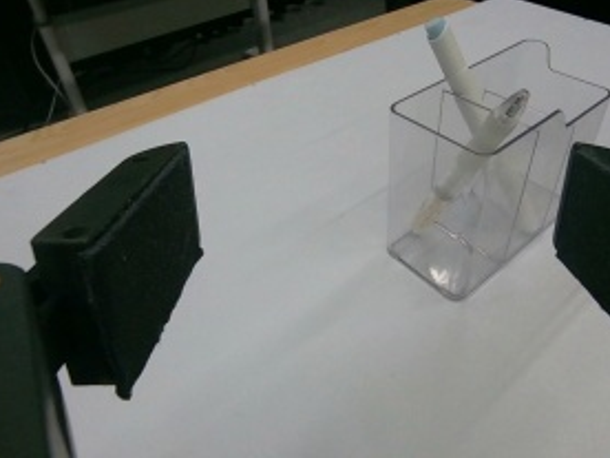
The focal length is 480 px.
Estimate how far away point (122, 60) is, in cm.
206.5
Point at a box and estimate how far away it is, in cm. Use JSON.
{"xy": [493, 178], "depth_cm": 22.2}
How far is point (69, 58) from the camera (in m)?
1.62
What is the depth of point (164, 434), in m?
0.22
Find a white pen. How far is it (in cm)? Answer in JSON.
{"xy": [458, 67], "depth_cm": 25.1}
